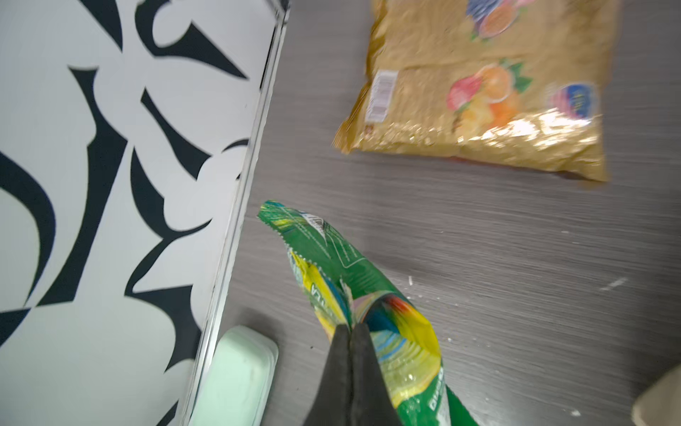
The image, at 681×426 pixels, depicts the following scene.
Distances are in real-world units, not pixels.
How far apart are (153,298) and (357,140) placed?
0.340 m

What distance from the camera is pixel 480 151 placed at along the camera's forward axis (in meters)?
0.230

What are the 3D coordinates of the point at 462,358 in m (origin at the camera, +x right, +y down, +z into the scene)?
(0.121, 0.149, 0.249)

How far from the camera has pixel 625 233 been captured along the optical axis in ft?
0.744

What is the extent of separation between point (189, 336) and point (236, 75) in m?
0.409

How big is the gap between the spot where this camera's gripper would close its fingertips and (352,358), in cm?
2.0

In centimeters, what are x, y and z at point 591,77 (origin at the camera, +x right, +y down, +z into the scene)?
(20.0, -9.8, 19.5)

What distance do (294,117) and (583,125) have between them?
0.323 metres

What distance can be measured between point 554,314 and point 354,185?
0.242 metres

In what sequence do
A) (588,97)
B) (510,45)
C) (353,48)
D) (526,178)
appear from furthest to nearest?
(353,48)
(526,178)
(510,45)
(588,97)

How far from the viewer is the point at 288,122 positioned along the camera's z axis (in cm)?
35.8

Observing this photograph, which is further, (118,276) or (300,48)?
(300,48)

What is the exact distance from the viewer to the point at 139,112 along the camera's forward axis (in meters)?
0.277

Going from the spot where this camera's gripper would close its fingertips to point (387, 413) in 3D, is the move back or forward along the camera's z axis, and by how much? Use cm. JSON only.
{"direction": "back", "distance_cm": 3.8}

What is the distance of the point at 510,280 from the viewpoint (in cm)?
24.7

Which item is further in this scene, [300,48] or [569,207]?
[300,48]

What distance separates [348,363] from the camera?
0.241ft

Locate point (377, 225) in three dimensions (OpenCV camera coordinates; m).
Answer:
(0.038, 0.022, 0.294)

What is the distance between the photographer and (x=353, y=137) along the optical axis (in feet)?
0.904

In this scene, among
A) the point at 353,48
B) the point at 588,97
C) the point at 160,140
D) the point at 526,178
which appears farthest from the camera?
the point at 353,48

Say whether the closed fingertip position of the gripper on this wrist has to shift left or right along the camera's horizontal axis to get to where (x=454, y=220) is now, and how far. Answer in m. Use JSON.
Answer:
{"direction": "right", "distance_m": 0.122}

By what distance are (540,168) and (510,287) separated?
115mm

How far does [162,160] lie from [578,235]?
0.484m

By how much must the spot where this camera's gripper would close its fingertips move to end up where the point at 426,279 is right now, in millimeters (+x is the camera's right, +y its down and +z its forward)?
(90, 27, 174)

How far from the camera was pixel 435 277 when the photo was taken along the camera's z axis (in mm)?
267

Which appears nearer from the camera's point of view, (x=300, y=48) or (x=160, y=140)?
(x=160, y=140)

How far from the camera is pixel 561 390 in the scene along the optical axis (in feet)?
0.731
